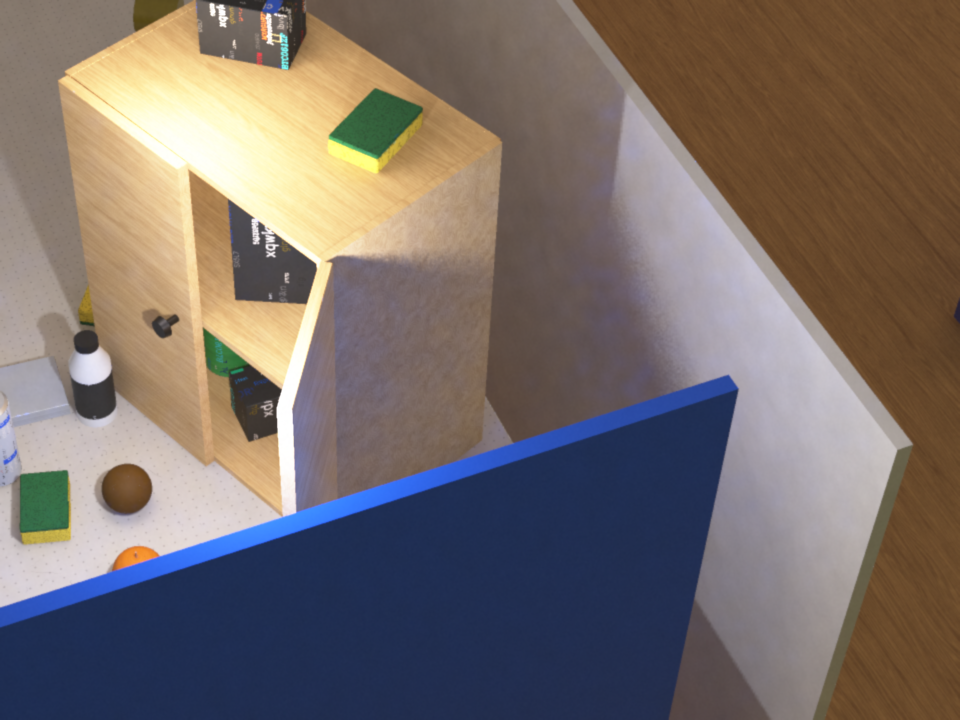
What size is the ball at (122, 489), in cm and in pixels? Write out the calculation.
Physical size: about 6.0 cm
Edges: (101, 489), (151, 489)
Apparent size = 151 - 101 = 50 px
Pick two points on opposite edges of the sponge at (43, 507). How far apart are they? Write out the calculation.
Physical size: about 6.0 cm
Edges: (20, 507), (70, 507)
Apparent size = 70 - 20 = 50 px
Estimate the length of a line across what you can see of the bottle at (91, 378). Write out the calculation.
Physical size: about 5.2 cm
Edges: (71, 382), (112, 375)
Apparent size = sqrt((112 - 71)^2 + (382 - 375)^2) = 42 px
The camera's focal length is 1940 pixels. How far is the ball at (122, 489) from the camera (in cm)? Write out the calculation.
Depth = focal length * physical size / apparent size = 1940 * 6.0 / 50 = 232.8 cm
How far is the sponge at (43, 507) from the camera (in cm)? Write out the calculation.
Depth = focal length * physical size / apparent size = 1940 * 6.0 / 50 = 232.8 cm
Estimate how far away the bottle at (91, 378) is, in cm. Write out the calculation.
Depth = focal length * physical size / apparent size = 1940 * 5.2 / 42 = 240.2 cm
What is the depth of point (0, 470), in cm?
238.8
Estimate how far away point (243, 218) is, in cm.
219.3
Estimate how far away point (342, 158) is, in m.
2.095
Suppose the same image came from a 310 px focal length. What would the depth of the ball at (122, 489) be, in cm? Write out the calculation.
Depth = focal length * physical size / apparent size = 310 * 6.0 / 50 = 37.2 cm
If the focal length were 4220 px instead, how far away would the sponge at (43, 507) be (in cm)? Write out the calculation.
Depth = focal length * physical size / apparent size = 4220 * 6.0 / 50 = 506.4 cm
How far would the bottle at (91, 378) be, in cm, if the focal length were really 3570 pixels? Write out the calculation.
Depth = focal length * physical size / apparent size = 3570 * 5.2 / 42 = 442.0 cm
